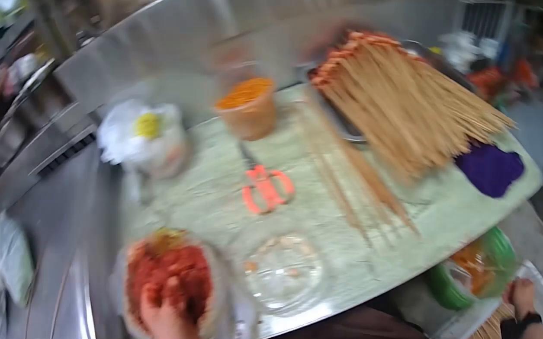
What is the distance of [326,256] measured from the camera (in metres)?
0.42

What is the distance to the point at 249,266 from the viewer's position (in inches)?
17.56

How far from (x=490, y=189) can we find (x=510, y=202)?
57 mm

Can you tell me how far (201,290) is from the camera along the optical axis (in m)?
0.41

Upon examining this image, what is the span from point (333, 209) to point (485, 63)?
1100mm

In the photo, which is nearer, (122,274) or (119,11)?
(122,274)

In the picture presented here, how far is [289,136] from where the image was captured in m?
0.59

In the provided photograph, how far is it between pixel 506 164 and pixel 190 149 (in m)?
0.71

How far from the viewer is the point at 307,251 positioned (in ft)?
1.43

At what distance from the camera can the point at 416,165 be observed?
1.306 ft

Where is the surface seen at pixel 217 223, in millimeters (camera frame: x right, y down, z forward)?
(-111, 108, 529)

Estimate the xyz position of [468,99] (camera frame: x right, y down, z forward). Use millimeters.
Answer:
(437, -163, 464)

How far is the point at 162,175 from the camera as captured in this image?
0.61 m

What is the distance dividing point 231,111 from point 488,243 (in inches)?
33.61

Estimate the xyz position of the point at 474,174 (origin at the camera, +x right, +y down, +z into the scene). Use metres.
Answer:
(0.393, 0.010, 0.411)

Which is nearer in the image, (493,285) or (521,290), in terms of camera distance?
(521,290)

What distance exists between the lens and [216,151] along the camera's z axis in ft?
2.04

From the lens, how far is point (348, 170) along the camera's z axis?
1.659ft

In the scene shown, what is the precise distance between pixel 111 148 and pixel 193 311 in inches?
14.48

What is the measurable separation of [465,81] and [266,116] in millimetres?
513
